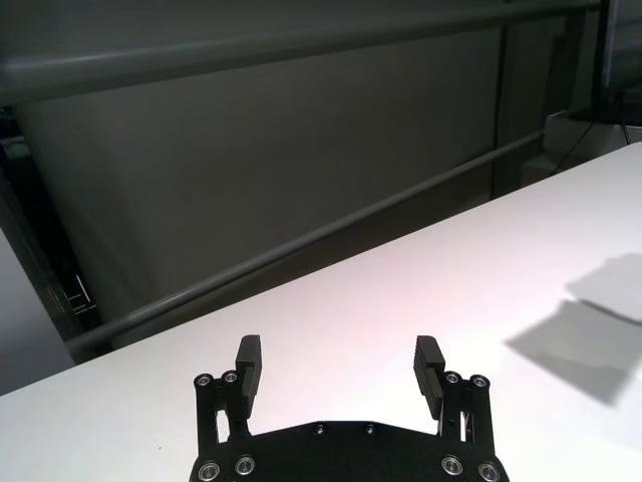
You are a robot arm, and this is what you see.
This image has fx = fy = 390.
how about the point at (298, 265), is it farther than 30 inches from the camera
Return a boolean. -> true
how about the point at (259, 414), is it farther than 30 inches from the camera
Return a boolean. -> false
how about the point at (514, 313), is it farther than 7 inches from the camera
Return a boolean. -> true
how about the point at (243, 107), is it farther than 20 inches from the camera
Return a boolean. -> true
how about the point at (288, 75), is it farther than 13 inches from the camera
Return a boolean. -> true
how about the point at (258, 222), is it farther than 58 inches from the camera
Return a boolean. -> false
